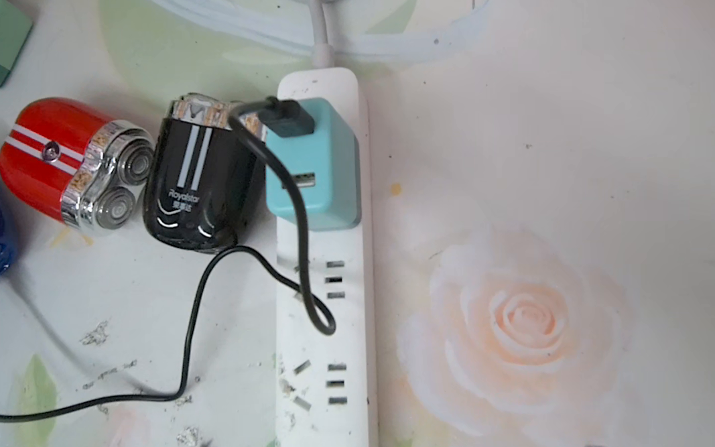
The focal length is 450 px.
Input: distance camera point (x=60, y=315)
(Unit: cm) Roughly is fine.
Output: 26 cm
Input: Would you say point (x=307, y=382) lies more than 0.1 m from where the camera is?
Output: yes
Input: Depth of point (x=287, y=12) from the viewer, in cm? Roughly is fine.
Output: 26 cm
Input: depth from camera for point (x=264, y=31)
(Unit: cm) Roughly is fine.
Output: 26 cm
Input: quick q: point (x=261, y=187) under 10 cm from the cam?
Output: no
